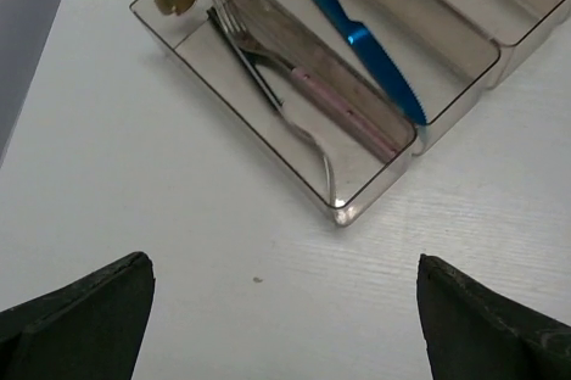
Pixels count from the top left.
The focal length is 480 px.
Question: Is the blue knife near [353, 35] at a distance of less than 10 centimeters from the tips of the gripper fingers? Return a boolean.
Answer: False

